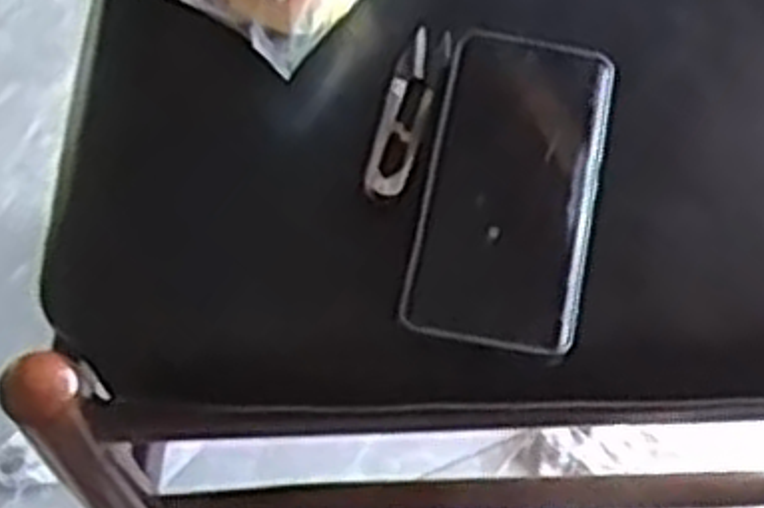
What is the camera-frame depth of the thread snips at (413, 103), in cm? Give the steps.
Edge pixels: (427, 28), (376, 201)
Real span across the line of sight ≈ 8.8 cm
Span in pixels = √((427 − 376)² + (201 − 28)²) = 180 px
Focal length ≈ 1280 px
Depth = focal length × real span / span in pixels = 1280 × 8.8 / 180 = 62.6 cm
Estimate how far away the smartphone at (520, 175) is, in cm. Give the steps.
Edge pixels: (543, 43), (482, 349)
Real span across the line of sight ≈ 14.5 cm
Span in pixels = √((543 − 482)² + (349 − 43)²) = 312 px
Depth = focal length × real span / span in pixels = 1280 × 14.5 / 312 = 59.5 cm
